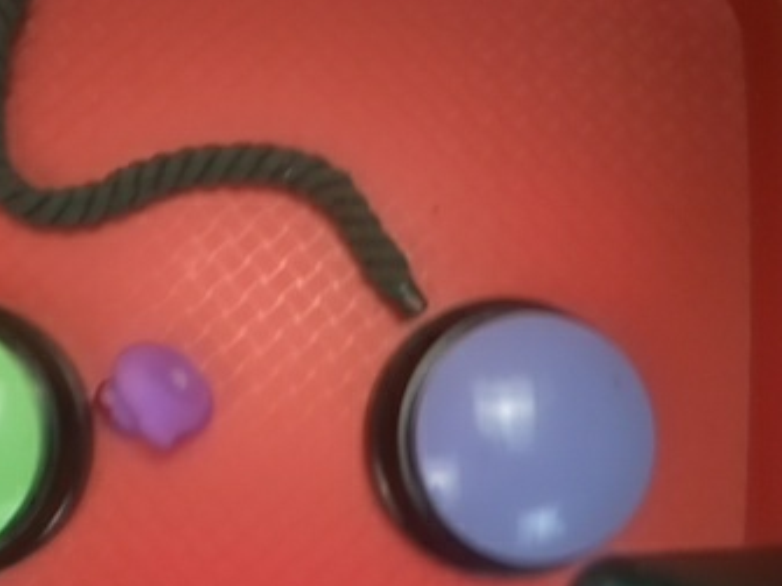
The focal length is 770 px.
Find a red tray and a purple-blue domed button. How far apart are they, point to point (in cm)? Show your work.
Red tray: pixel (552, 59), depth ~ 26.8 cm
Purple-blue domed button: pixel (510, 421), depth ~ 21.7 cm
Offset across the image ~ 13.1 cm
Depth offset = 26.8 - 21.7 = 5.1 cm
Distance = sqrt(offset across the image**2 + depth offset**2) = sqrt(13.1**2 + 5.1**2) = 14.1 cm
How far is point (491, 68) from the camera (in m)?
0.266
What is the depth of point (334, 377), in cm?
25.3
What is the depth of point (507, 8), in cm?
26.8
